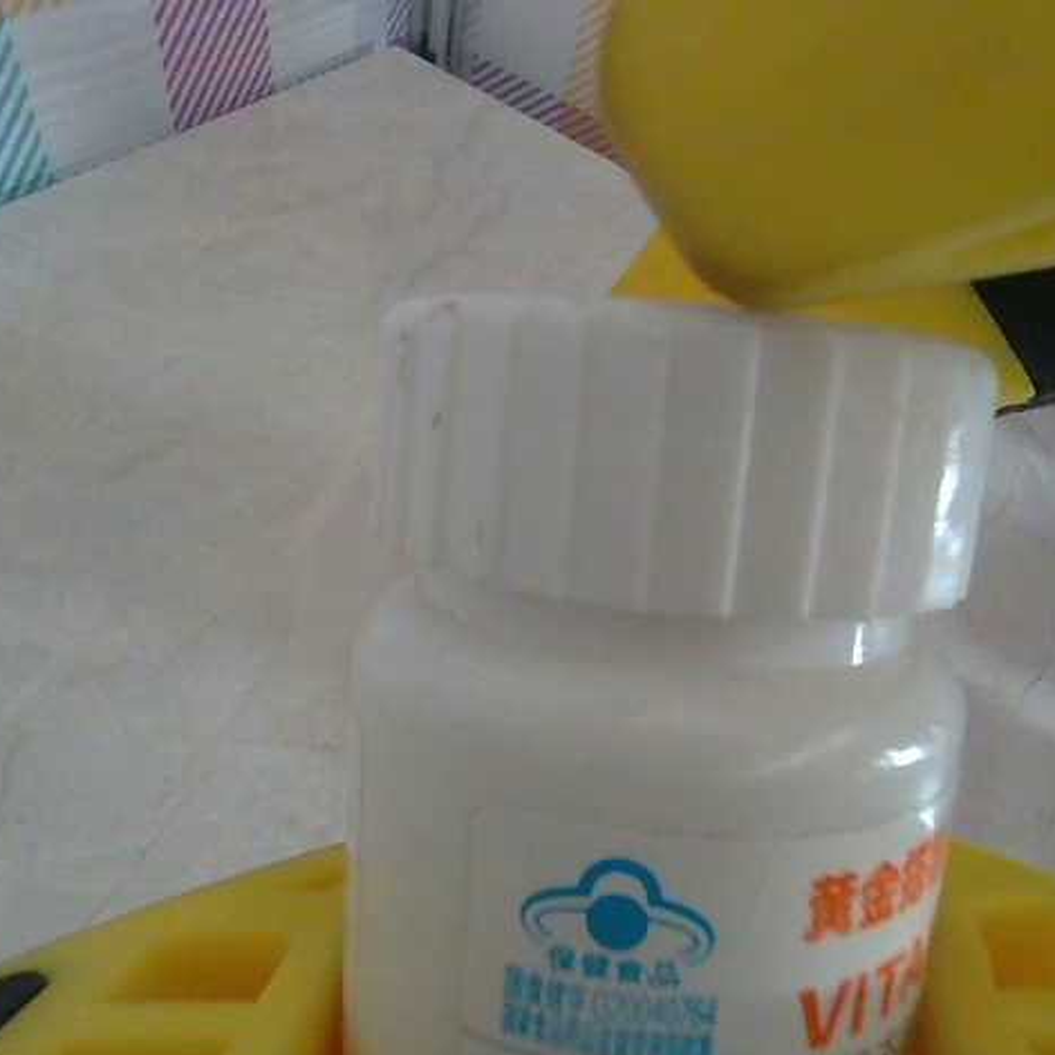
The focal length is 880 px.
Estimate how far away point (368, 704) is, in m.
0.058
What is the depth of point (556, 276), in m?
0.542
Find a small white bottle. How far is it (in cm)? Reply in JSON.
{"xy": [664, 717], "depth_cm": 5.0}
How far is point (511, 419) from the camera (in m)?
0.050
